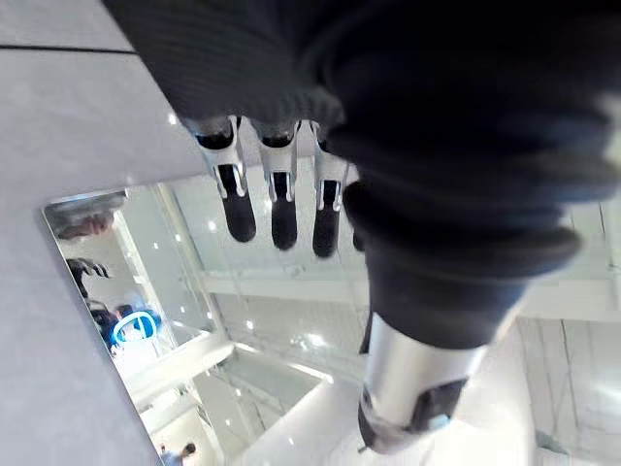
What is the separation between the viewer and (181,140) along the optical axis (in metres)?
0.486

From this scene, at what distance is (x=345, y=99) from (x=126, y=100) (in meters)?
0.497

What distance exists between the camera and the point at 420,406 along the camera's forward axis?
4.75 inches

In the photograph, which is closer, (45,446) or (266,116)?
(266,116)

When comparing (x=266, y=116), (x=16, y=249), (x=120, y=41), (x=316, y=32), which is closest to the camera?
(x=316, y=32)

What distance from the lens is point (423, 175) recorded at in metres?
0.061

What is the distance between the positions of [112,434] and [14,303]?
210 millimetres

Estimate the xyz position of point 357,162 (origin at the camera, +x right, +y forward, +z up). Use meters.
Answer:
(0.010, 0.075, 0.021)

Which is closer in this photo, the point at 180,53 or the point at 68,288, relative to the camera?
the point at 180,53

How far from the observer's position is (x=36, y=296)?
1.149 ft

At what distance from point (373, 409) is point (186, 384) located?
0.424 m

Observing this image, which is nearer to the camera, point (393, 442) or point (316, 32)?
point (316, 32)

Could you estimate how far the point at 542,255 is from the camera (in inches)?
2.27

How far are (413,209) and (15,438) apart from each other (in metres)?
0.509

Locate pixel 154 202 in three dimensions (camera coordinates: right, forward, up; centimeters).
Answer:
(-25.0, 44.8, 6.1)

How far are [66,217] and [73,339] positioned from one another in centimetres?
15.5

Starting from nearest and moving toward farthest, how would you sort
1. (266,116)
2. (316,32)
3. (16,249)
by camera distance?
(316,32) < (266,116) < (16,249)

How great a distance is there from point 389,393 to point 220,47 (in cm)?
13.5

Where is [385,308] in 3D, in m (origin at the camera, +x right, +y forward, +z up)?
(0.022, 0.097, -0.022)

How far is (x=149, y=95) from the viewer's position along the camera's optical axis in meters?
0.458

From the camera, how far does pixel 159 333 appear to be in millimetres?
438

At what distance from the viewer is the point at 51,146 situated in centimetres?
37.2

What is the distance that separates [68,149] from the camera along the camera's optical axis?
1.258 ft
